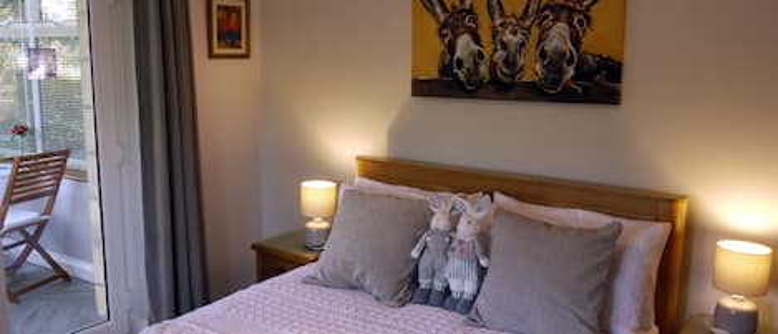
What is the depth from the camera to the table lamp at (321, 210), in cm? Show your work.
Edges: (319, 179), (319, 250)
Physical size parallel to the image plane ≈ 34.5 cm
Size in pixels = 250 - 179 = 71 px
Focal length ≈ 650 px
Distance from the camera = focal length * physical size / size in pixels = 650 * 34.5 / 71 = 315.8 cm
